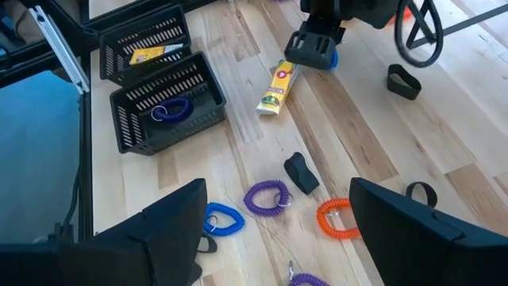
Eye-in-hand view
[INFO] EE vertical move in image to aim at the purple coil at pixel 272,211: down
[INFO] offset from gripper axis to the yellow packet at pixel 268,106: 0.2 centimetres right; 2.3 centimetres down
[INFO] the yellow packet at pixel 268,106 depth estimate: 36.1 centimetres
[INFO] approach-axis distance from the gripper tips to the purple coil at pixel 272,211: 16.7 centimetres
